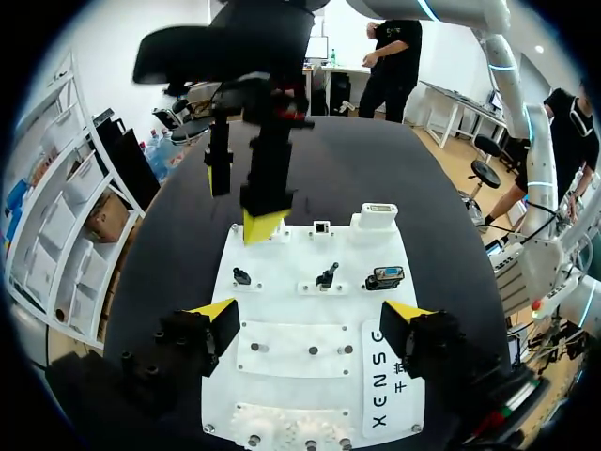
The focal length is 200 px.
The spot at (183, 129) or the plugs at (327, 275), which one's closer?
It's the plugs at (327, 275).

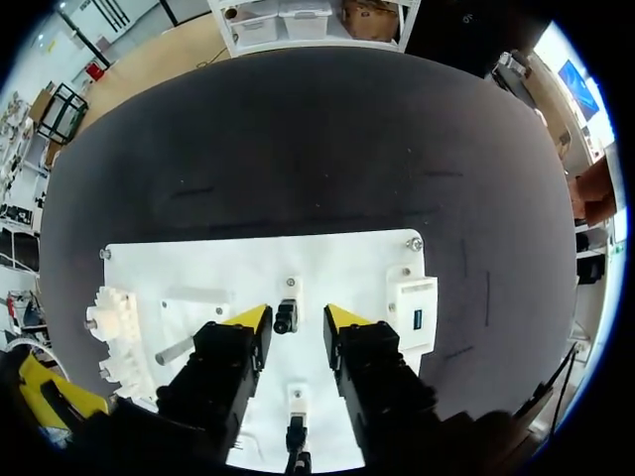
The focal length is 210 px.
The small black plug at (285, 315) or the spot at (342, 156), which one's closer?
It's the small black plug at (285, 315).

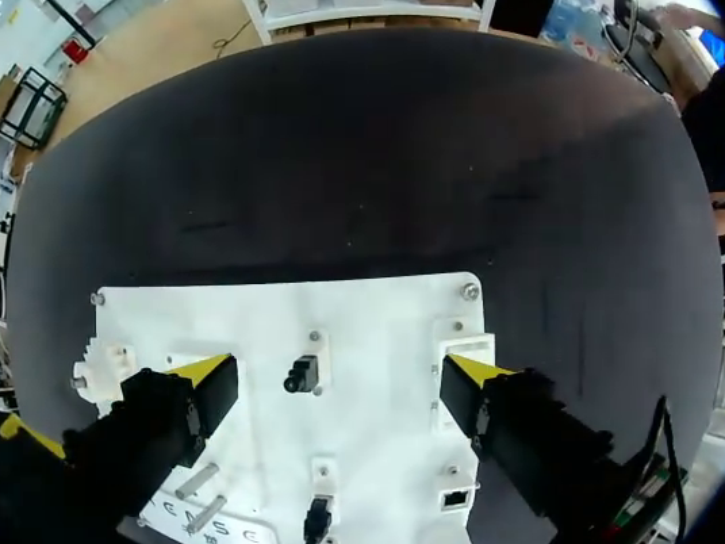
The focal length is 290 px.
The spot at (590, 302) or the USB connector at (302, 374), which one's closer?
It's the USB connector at (302, 374).

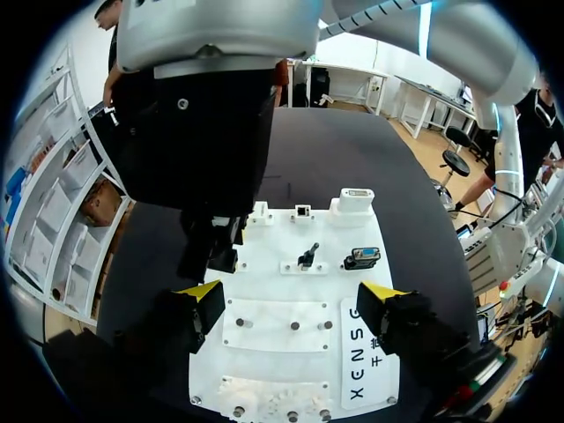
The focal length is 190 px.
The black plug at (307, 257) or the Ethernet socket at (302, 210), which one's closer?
It's the black plug.

